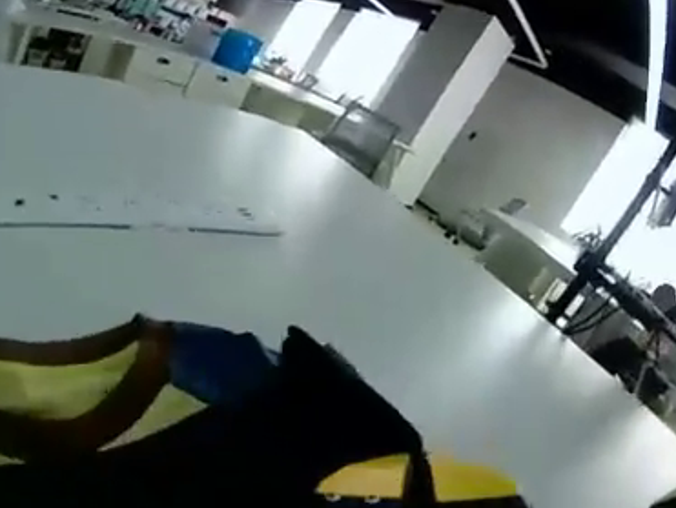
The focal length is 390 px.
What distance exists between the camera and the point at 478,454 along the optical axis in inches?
8.72

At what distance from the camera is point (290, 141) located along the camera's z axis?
840 mm

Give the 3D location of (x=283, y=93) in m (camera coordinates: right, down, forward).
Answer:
(-0.453, -1.209, 2.729)

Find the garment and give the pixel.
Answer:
(90, 470)

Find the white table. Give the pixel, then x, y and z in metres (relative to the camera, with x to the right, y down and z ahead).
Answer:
(363,270), at (0.027, 0.017, 0.408)

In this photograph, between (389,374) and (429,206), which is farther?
(429,206)

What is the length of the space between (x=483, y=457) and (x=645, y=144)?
5.250 metres

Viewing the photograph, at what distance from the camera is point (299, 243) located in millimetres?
392

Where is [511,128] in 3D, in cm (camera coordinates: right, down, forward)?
(222.7, -174.5, 458.3)

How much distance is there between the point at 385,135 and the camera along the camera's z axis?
2755 millimetres

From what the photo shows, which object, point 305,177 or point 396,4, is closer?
point 305,177

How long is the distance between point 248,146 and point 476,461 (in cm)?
57.7

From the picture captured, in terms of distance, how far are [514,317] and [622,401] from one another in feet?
0.736

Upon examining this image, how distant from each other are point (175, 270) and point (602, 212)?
4990 mm

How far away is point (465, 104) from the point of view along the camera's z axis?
165.44 inches

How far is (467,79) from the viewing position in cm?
396.2

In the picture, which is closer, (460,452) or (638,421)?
(460,452)

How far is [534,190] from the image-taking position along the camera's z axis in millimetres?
4388

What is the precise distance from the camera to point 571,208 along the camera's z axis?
412.1cm
